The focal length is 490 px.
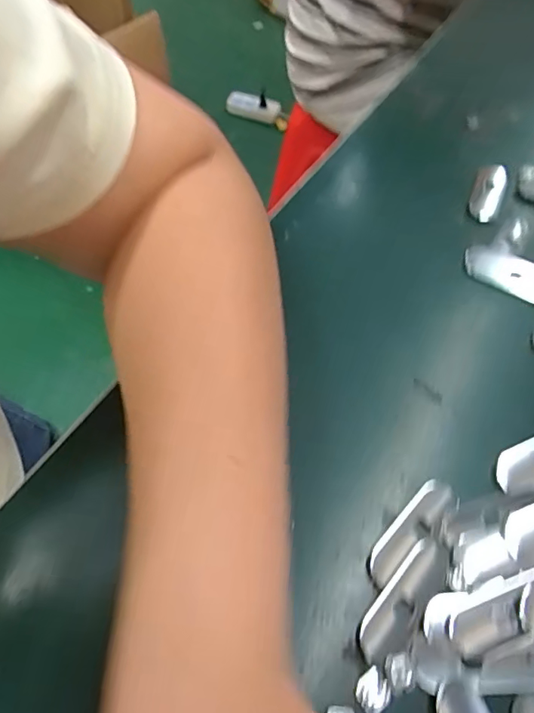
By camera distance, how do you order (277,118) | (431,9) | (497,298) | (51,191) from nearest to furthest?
(51,191) → (497,298) → (431,9) → (277,118)

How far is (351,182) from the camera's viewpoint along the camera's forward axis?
1.090 ft

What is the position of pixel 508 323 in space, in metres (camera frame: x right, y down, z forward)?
(0.136, -0.018, 0.278)

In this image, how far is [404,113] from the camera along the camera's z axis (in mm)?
374

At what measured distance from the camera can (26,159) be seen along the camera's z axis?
0.513ft

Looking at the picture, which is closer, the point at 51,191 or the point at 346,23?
the point at 51,191

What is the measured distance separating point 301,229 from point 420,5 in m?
0.539

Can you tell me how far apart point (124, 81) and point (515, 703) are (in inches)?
10.64

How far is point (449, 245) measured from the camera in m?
0.305

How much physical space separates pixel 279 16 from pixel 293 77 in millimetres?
1132

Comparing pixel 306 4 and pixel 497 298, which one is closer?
pixel 497 298

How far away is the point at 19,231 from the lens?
18.1 centimetres

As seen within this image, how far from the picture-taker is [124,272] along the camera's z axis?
7.90 inches

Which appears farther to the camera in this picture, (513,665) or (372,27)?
(372,27)

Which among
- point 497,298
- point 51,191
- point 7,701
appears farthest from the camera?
point 497,298

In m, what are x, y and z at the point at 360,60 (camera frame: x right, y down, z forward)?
(0.132, -0.418, 0.699)

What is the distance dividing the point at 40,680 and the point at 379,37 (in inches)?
30.34

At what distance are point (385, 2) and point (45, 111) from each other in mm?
662

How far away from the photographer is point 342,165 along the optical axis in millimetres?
343

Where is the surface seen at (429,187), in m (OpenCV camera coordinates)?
(0.107, -0.111, 0.325)

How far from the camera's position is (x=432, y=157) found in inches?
13.53

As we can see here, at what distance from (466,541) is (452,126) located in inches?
11.42

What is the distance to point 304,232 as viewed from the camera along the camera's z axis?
311 millimetres
